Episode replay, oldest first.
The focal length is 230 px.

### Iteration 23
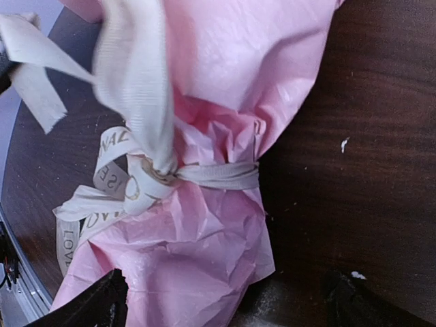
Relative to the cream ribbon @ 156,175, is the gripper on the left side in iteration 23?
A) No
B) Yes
A)

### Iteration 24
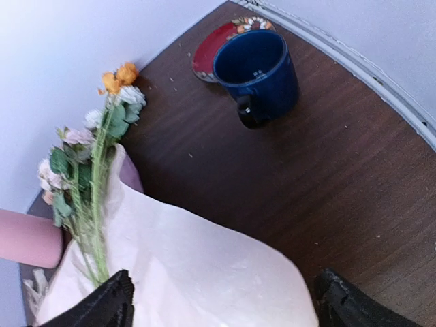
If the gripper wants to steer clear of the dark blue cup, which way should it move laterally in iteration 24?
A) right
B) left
B)
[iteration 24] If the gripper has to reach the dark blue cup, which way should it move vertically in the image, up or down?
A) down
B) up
B)
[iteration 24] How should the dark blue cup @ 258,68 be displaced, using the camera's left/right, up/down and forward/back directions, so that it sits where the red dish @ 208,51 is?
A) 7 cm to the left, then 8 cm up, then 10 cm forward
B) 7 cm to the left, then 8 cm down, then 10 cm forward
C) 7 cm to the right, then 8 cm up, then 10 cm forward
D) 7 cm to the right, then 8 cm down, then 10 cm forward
A)
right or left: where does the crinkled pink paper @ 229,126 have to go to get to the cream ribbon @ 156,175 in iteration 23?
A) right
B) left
B)
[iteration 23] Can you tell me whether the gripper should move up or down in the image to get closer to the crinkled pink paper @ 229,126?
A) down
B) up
B)
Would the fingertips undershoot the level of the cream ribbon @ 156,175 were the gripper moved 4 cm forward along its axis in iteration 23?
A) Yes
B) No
B)
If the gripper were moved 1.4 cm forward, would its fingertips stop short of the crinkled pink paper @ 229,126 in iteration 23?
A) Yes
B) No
A)
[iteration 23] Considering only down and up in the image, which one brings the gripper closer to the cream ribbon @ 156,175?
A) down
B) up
B)
